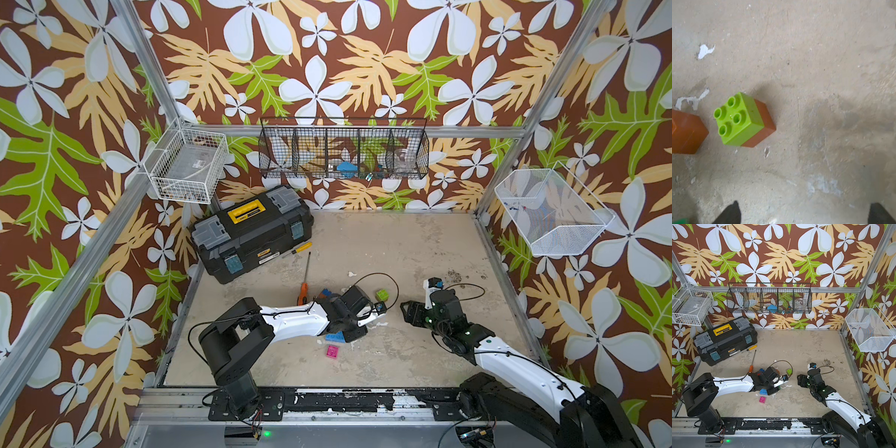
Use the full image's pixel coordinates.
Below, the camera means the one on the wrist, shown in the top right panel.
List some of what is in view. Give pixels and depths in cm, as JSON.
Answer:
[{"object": "orange brick", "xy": [679, 130], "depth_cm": 20.4}]

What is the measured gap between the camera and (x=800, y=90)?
0.604 feet

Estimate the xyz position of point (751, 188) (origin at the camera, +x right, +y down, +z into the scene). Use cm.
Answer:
(-3.0, 6.8, 18.8)

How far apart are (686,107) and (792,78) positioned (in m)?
0.153

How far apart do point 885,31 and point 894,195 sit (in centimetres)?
12.3

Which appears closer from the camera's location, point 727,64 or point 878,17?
point 878,17

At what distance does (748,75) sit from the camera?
22.2 cm

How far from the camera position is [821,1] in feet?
0.639

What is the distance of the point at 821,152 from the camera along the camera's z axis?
16.1 centimetres

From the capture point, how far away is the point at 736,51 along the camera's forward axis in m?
0.241

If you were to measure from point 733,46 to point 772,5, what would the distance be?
0.218 ft

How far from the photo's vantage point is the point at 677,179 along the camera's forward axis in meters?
0.240

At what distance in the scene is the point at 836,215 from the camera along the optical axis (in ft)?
0.476

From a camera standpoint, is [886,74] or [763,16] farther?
[763,16]

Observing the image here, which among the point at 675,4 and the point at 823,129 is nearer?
the point at 823,129

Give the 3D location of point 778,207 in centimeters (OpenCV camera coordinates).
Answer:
(-0.4, 7.8, 17.0)

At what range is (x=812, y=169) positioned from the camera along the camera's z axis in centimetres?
16.2

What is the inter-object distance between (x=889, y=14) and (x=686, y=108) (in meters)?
0.254
